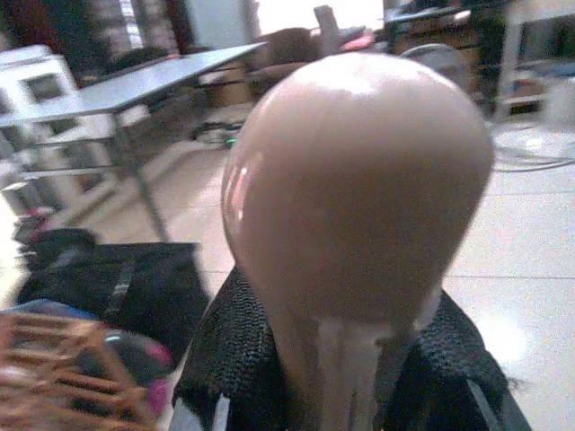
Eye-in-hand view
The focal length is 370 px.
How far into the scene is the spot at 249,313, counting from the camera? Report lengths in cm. 6.1cm.
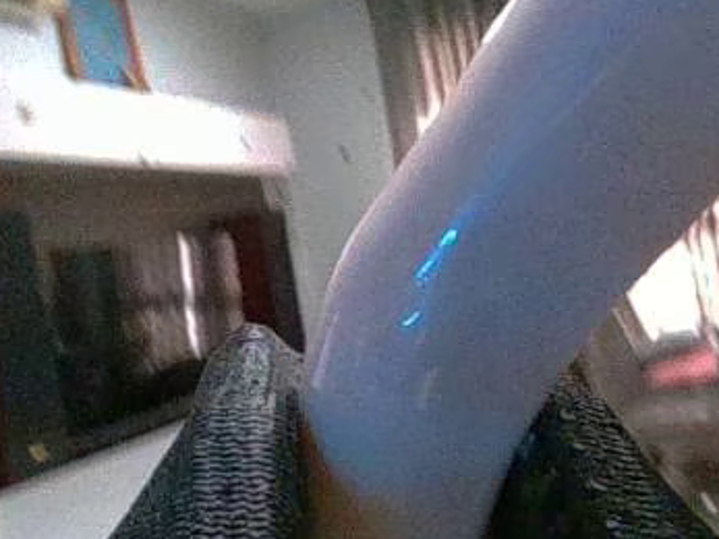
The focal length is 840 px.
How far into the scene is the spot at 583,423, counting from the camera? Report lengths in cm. 7.4cm.
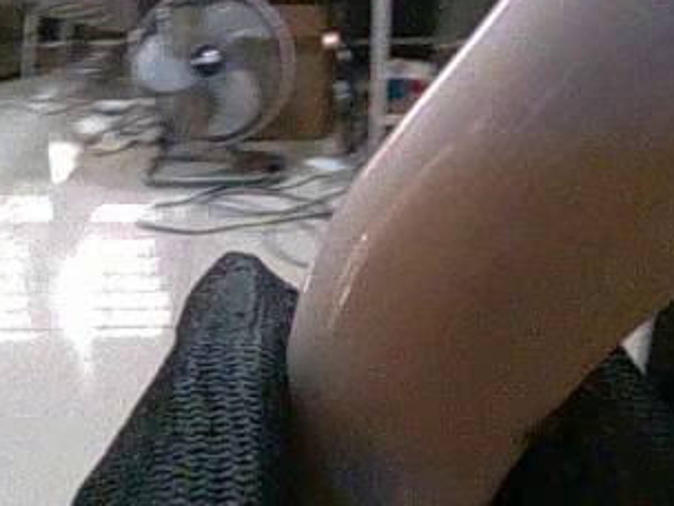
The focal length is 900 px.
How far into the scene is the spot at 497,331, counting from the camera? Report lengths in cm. 6.0cm.
